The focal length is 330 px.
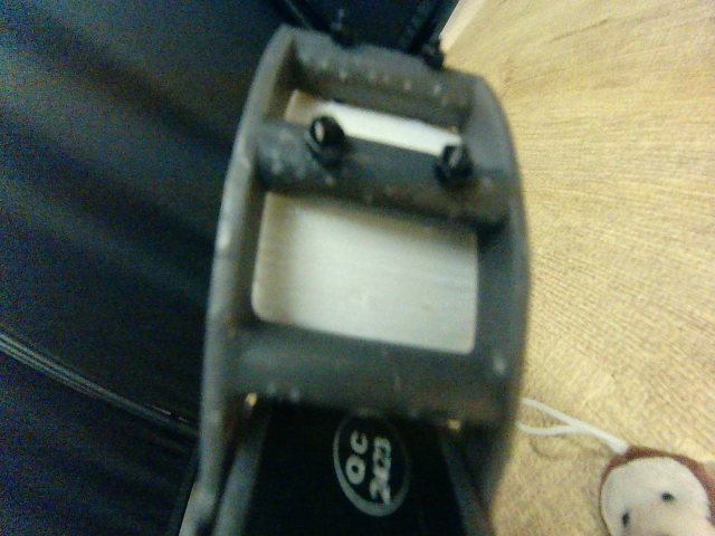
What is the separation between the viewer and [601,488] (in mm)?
132
